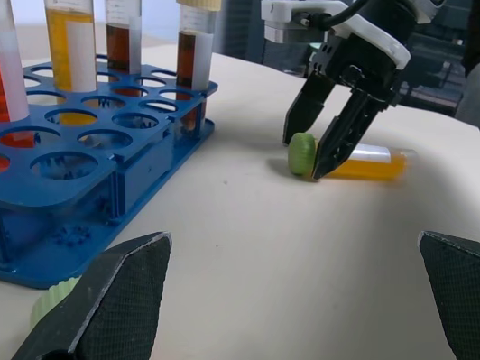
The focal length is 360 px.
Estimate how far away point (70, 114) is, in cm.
23.0
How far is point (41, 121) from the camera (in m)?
0.202
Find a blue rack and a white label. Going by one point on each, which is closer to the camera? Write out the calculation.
Blue rack: pixel (55, 198), depth ≈ 14.4 cm
White label: pixel (78, 32), depth ≈ 23.0 cm
Comparison: 14.4 < 23.0
Answer: blue rack
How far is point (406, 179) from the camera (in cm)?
34.5
